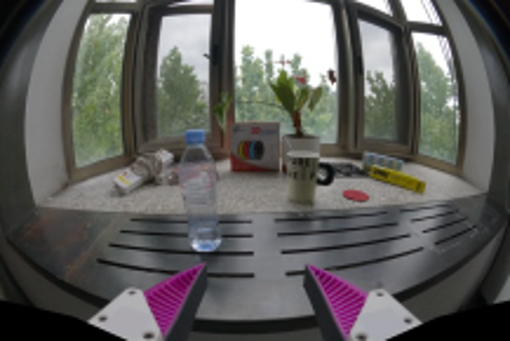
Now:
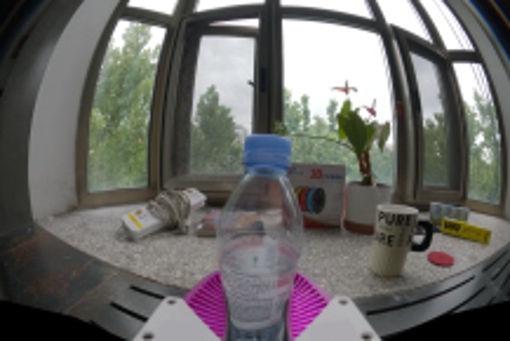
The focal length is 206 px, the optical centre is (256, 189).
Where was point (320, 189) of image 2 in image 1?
[259, 141]
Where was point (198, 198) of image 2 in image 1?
[167, 157]
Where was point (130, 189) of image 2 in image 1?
[110, 158]
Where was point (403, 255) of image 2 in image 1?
[310, 187]
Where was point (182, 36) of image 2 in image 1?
[145, 21]
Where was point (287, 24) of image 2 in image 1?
[241, 1]
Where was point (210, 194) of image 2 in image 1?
[176, 151]
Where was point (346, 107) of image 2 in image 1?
[282, 75]
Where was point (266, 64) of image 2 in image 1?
[218, 41]
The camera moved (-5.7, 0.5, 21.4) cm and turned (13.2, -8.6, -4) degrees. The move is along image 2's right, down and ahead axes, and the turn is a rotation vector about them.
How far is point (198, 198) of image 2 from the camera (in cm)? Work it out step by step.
Match in image 1: (167, 157)
Lens distortion: too large to triangulate
Depth by eye: about 68.9 cm
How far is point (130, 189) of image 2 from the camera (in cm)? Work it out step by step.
Match in image 1: (110, 158)
Lens distortion: too large to triangulate
Depth by eye: about 92.5 cm
